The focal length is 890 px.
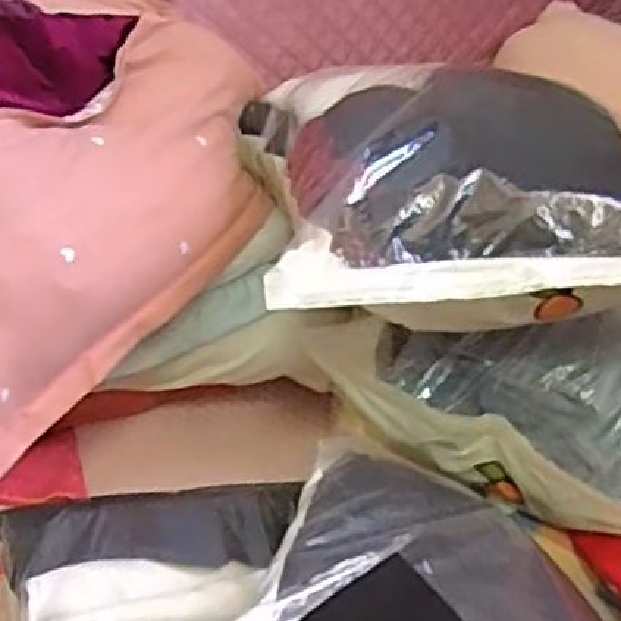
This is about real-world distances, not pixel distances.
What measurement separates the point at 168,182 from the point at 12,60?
0.681ft

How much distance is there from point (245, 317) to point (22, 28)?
0.397 m

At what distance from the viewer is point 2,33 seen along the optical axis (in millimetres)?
873

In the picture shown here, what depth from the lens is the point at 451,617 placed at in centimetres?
66.6

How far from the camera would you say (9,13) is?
87.8cm

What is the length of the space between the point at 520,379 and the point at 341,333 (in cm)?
19.7

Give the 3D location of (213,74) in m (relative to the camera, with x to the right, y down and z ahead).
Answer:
(-0.116, -0.282, 1.030)

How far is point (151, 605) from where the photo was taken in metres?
0.779

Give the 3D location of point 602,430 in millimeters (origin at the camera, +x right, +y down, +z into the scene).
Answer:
(275, 112, 902)

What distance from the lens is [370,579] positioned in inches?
26.58

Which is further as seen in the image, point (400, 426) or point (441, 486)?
point (400, 426)

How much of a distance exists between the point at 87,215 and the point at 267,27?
0.487 m

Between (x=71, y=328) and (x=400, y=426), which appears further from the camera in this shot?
(x=400, y=426)

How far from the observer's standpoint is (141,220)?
2.822 ft

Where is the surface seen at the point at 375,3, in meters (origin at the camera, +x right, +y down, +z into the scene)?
(0.093, -0.455, 1.298)

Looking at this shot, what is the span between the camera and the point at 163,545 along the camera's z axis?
0.843m

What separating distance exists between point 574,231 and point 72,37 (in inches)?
22.12

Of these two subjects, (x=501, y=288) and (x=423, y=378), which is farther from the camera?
(x=423, y=378)

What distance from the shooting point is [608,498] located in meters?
0.898

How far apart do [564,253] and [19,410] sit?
1.685ft

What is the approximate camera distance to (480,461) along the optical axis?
954 mm
